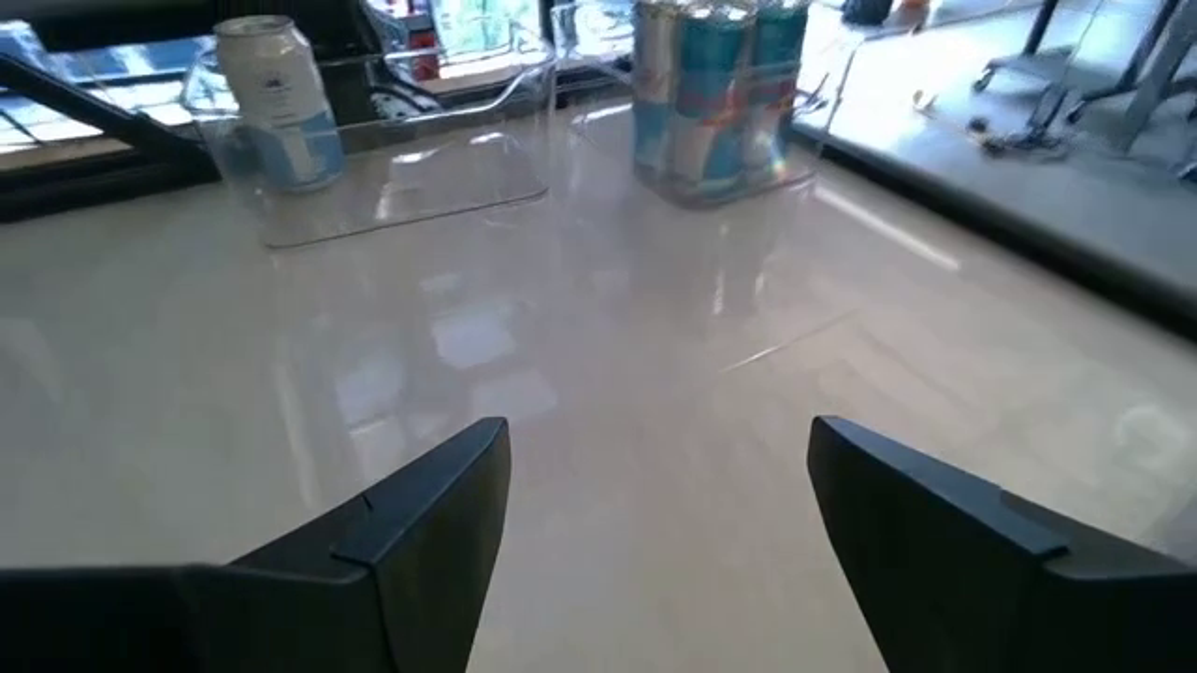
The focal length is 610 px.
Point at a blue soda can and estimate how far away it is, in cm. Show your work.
Location: (721, 75)
Opposite edges: (676, 96), (741, 100)
Span in the image = sqrt((741 - 676)**2 + (100 - 96)**2) = 65 px
Real span ~ 4.8 cm
Depth = focal length * real span / span in the image = 610 * 4.8 / 65 = 45.0 cm
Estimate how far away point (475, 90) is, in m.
0.66
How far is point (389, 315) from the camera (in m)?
0.39
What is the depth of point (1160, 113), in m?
2.88
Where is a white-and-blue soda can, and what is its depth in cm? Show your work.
Location: (264, 49)
Opposite edges: (242, 114), (322, 87)
Span in the image = sqrt((322 - 242)**2 + (114 - 87)**2) = 84 px
Real span ~ 5.6 cm
Depth = focal length * real span / span in the image = 610 * 5.6 / 84 = 40.7 cm
